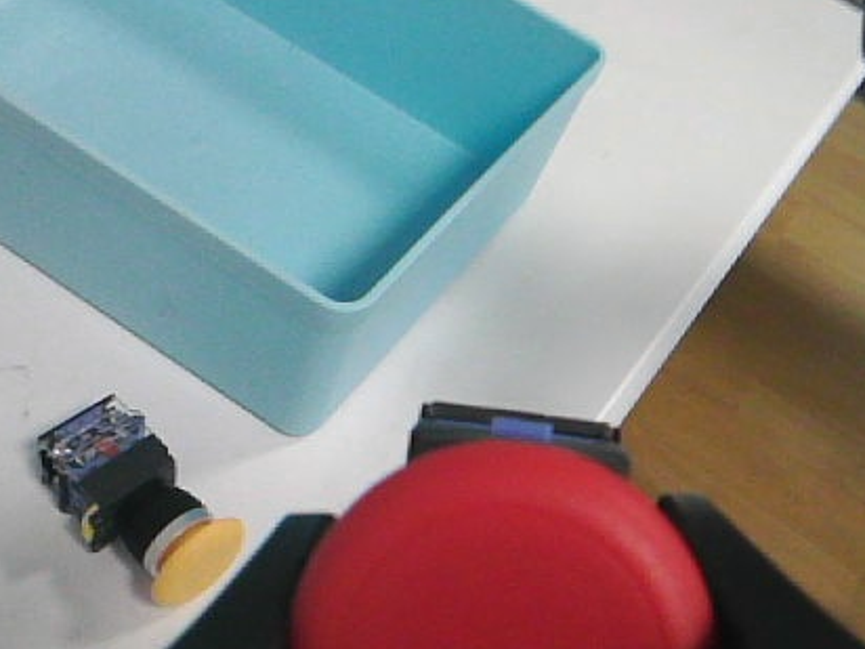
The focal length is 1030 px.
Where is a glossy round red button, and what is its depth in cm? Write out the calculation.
Pixel: (504, 647)
Endpoints: (294, 631), (712, 631)
Span in the image = 712 - 294 = 418 px
Physical span ≈ 3.4 cm
Depth = focal length * physical span / span in the image = 1030 * 3.4 / 418 = 8.4 cm
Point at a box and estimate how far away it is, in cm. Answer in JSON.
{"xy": [229, 106], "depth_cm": 54.9}
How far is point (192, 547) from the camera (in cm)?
36.2
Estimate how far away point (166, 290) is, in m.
0.41
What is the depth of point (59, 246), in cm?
43.4
